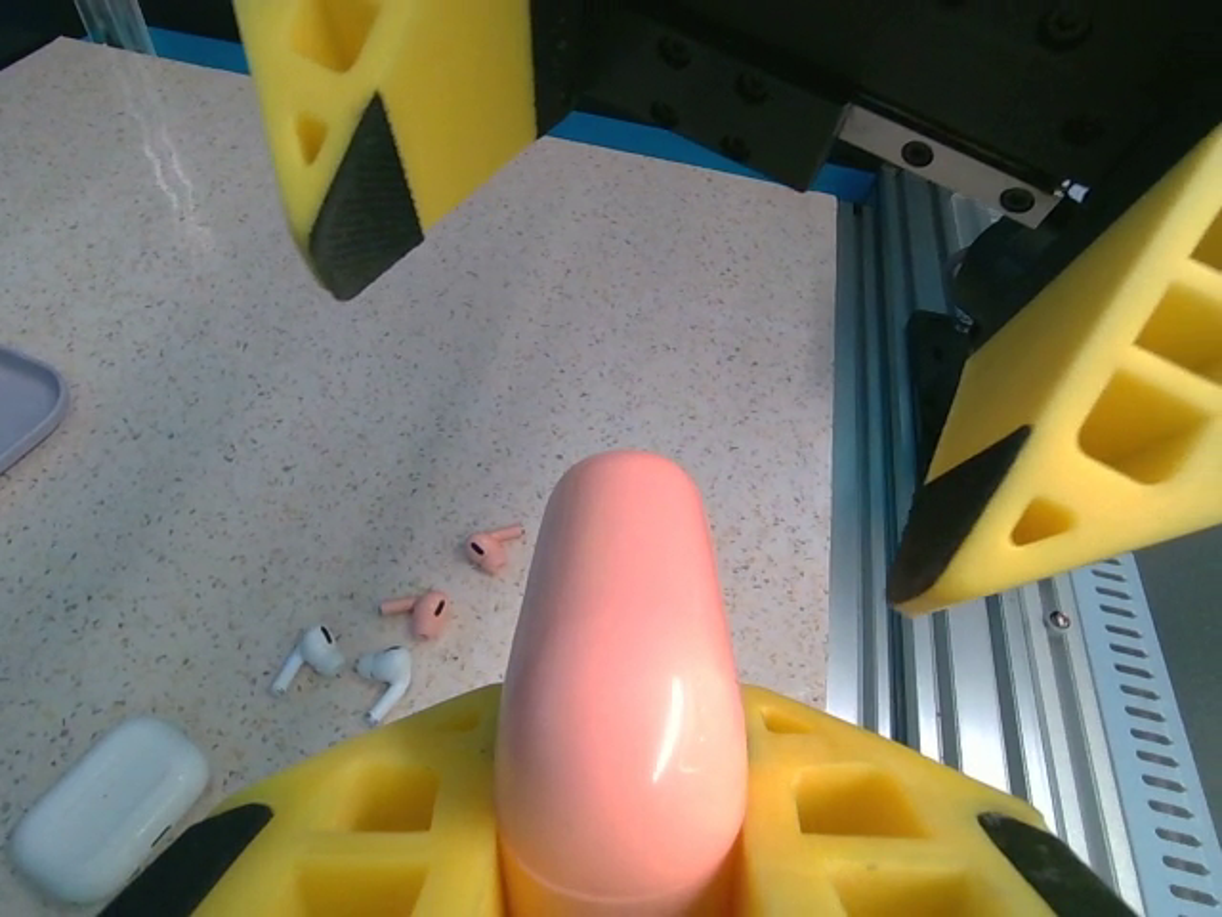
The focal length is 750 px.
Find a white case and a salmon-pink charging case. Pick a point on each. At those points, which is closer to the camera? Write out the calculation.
White case: at (86, 835), depth ≈ 25.8 cm
Salmon-pink charging case: at (621, 736), depth ≈ 5.4 cm
Compare the depths: 5.4 < 25.8
Closer: salmon-pink charging case
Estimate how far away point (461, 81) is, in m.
0.106
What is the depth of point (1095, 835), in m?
0.312
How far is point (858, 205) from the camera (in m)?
0.639
